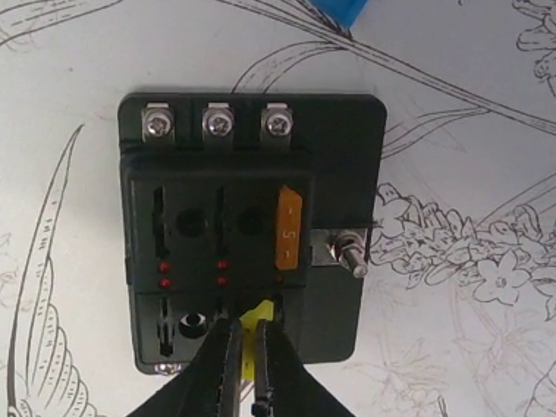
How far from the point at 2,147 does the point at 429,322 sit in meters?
0.142

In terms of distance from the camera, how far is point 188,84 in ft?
0.495

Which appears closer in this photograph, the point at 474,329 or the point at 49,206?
the point at 49,206

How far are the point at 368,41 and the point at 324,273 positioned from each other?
64mm

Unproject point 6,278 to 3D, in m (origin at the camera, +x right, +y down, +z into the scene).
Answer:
(-0.078, 0.020, 0.160)

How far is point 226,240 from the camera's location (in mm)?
148

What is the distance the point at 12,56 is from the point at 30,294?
66 mm

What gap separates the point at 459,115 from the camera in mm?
168

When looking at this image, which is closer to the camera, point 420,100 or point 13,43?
point 13,43

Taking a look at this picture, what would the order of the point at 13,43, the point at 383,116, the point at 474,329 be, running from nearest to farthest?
the point at 13,43 → the point at 383,116 → the point at 474,329

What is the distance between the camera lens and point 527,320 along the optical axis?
202 millimetres

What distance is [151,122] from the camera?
146 mm

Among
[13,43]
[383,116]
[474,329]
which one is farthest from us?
[474,329]

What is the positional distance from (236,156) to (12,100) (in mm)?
58

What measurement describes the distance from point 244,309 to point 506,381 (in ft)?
0.378

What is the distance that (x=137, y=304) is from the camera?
0.496ft

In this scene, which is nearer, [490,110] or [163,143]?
[163,143]

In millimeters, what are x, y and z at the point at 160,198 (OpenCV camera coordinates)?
(-29, -2, 142)

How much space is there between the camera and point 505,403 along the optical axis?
216 mm

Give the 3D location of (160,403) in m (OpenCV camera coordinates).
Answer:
(-0.018, 0.030, 0.087)

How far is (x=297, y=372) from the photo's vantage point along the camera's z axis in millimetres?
103

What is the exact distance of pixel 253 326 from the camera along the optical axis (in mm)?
140

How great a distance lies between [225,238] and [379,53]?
64 mm
